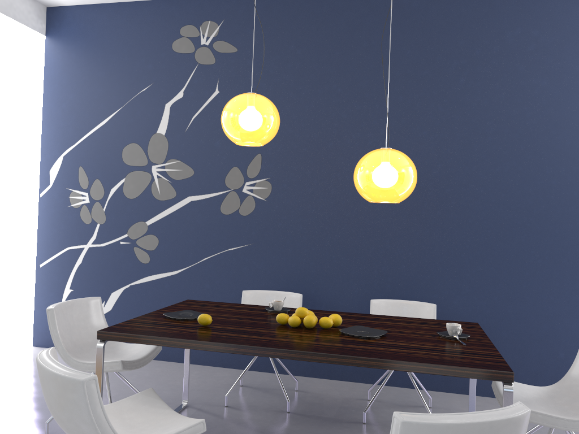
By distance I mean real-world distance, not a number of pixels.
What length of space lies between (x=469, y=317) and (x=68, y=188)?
402 cm

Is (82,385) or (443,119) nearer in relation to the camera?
(82,385)

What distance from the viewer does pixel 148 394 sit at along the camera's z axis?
8.20 ft

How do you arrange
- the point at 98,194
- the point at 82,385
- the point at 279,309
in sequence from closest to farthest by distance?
the point at 82,385 < the point at 279,309 < the point at 98,194

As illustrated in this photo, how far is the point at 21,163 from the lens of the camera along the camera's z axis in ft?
17.4

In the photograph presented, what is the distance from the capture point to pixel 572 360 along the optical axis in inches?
158

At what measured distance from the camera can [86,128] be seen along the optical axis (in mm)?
5045

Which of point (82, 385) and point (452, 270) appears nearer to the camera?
point (82, 385)

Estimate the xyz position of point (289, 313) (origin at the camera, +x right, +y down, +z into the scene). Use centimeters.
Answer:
(0, 64, 334)

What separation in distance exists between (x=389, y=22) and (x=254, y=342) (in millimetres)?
3163

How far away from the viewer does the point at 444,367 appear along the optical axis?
224 cm

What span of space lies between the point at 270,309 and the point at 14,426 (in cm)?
181

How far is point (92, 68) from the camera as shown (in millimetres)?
5039

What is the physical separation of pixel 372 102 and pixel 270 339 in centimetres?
258

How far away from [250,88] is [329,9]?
998mm

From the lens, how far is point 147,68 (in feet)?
16.1

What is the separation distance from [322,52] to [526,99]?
5.82ft

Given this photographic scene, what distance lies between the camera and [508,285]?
163 inches

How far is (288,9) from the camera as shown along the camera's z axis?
4.58 m

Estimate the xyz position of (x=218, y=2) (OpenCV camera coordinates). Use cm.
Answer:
(-67, -203, 474)

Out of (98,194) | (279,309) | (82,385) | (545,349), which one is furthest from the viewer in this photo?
(98,194)

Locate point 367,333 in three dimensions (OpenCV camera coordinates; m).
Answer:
(0.44, 0.65, 2.81)

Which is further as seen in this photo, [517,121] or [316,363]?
[316,363]
